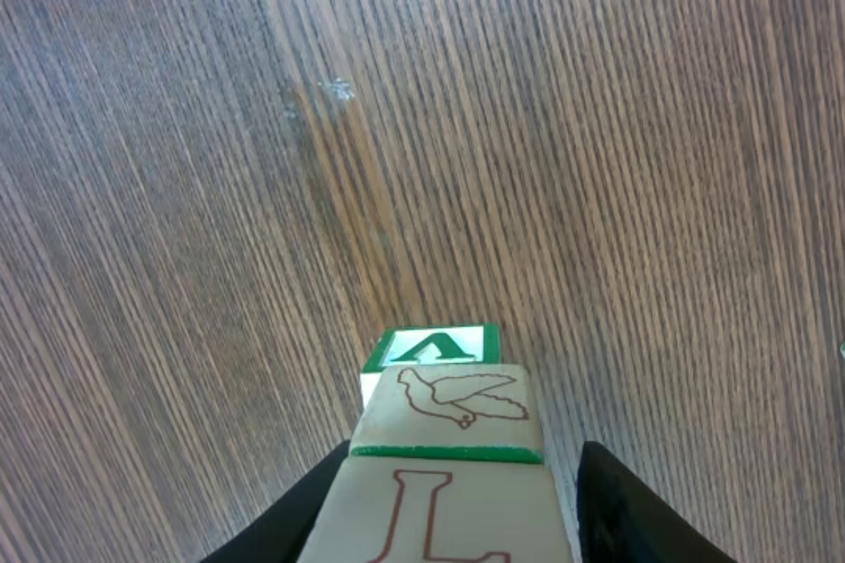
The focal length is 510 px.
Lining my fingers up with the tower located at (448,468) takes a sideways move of 0.3 centimeters to the left.
